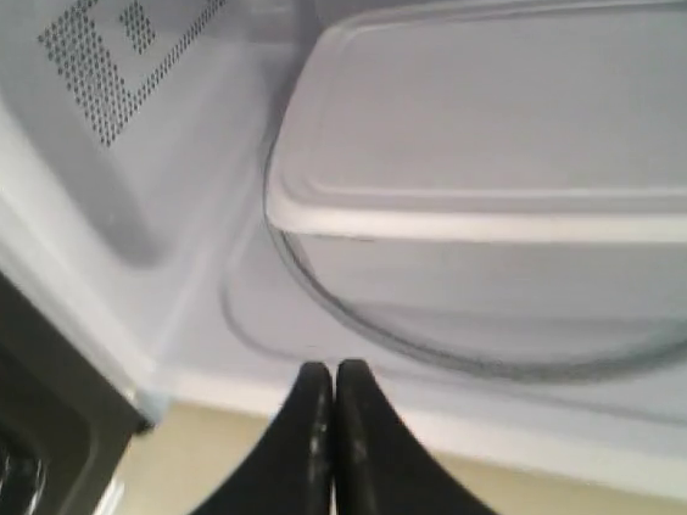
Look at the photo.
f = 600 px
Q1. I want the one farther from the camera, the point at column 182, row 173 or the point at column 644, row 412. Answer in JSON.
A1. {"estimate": "point at column 182, row 173"}

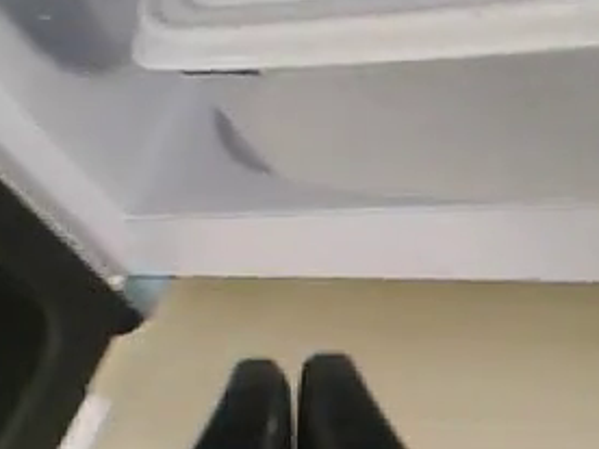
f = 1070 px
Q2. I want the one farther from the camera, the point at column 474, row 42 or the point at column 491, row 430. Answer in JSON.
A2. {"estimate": "point at column 491, row 430"}

